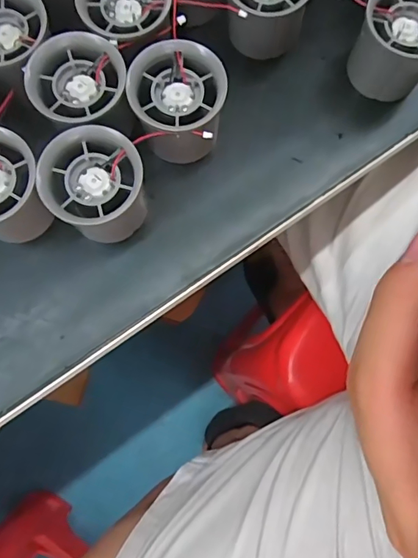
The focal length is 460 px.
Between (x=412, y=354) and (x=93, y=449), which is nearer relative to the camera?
(x=412, y=354)

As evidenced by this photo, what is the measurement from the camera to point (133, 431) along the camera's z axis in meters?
0.977

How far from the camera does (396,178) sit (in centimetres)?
42.8

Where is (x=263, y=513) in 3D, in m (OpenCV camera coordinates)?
(0.048, 0.202, 0.408)

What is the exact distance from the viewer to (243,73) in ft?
1.032

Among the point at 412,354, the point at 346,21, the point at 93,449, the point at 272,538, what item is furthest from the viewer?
the point at 93,449

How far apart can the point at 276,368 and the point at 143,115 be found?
42.5cm

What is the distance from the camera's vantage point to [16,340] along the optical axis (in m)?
0.280

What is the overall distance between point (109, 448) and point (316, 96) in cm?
85.6

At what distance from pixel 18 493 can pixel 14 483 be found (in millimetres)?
24

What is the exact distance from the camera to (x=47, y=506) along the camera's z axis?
911 mm

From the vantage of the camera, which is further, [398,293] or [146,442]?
[146,442]

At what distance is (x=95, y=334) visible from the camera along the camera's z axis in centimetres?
28.4

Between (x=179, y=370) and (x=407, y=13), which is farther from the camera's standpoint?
(x=179, y=370)

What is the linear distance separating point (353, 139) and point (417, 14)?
0.081 m

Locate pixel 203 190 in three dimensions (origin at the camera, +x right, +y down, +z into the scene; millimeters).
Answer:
(-4, -58, 301)

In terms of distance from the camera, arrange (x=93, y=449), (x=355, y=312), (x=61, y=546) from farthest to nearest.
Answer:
(x=93, y=449) > (x=61, y=546) > (x=355, y=312)

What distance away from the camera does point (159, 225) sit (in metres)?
0.295

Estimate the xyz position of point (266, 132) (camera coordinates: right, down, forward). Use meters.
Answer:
(0.039, -0.101, 0.310)

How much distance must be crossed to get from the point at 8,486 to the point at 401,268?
1.004 m

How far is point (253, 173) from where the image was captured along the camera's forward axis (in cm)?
30.5

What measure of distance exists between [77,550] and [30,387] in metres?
0.698

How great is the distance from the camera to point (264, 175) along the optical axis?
305 mm
